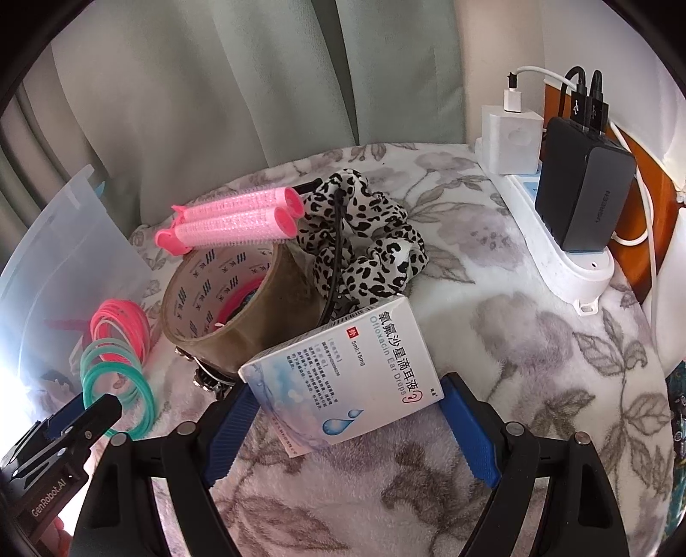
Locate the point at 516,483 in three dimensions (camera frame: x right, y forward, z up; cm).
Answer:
(4.4, 4.6, -4.7)

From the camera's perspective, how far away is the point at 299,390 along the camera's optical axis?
94 millimetres

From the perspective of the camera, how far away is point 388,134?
9.88 inches

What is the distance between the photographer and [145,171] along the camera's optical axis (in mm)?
260

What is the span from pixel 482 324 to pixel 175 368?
210 mm

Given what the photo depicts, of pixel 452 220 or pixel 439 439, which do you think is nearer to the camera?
pixel 439 439

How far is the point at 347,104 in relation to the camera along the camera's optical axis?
0.216 m

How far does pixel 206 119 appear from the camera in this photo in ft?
0.716

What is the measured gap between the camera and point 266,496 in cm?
10.2

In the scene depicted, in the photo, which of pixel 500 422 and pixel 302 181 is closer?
pixel 500 422

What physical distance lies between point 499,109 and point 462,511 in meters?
0.239

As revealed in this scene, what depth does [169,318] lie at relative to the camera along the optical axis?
125 millimetres

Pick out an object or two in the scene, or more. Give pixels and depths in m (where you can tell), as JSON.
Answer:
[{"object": "box", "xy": [343, 377], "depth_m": 0.094}, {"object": "black charger", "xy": [583, 196]}]

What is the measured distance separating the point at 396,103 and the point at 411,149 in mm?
58

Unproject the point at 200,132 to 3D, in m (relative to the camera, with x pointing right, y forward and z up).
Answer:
(-0.176, 0.231, 0.203)

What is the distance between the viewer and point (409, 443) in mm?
104

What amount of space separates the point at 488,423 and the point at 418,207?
0.167 m

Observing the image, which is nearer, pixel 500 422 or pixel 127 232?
pixel 500 422
